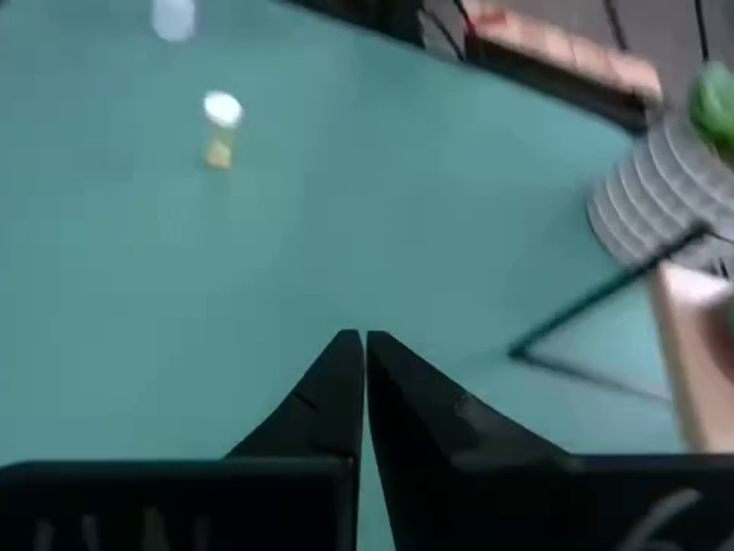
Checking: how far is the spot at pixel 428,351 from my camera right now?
Close to 38.2 cm.
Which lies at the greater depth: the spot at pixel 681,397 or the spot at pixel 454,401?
I think the spot at pixel 681,397.
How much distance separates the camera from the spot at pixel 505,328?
I'd estimate 41.7 cm.
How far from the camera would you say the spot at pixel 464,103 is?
55.4 cm from the camera.
